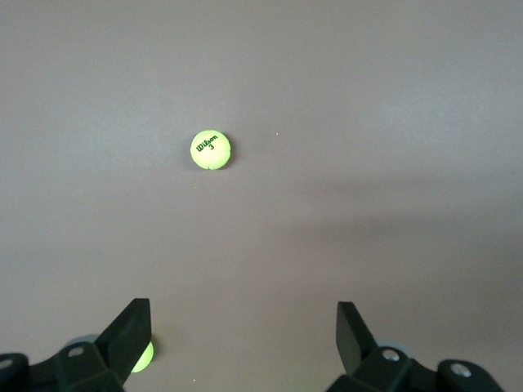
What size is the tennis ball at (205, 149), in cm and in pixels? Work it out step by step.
True span: about 6.6 cm
Endpoints: (190, 149), (230, 149)
Span in the image = 230 - 190 = 40 px
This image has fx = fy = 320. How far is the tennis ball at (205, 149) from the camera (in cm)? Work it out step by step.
Distance from the camera = focal length * true span / span in the image = 320 * 6.6 / 40 = 52.8 cm
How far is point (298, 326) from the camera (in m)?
0.642
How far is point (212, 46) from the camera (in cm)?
56.4
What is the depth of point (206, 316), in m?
0.636
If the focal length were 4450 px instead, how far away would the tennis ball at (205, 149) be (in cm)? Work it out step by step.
Distance from the camera = focal length * true span / span in the image = 4450 * 6.6 / 40 = 734.2 cm
